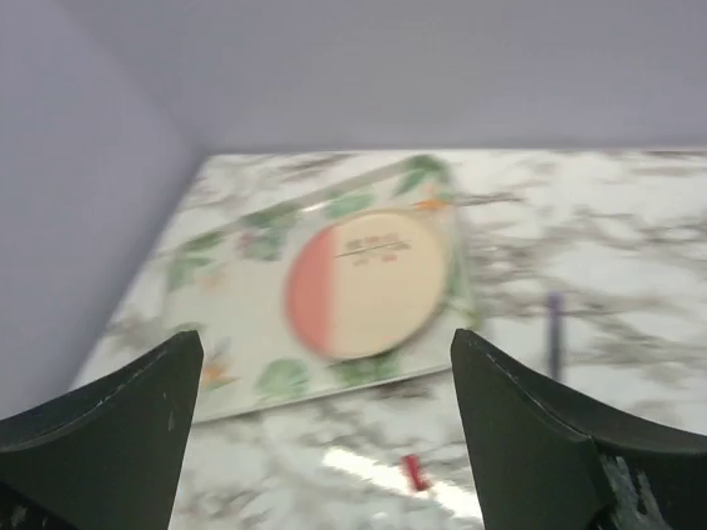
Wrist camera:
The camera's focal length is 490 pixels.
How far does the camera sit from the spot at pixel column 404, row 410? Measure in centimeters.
49.6 cm

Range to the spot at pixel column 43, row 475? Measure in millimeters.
69 mm

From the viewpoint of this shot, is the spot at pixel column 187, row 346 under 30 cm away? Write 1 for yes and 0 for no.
1

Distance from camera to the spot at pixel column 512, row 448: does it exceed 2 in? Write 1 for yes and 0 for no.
1

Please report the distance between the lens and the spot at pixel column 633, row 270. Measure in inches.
18.8 in

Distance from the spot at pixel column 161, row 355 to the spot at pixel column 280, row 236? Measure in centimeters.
59.0 cm

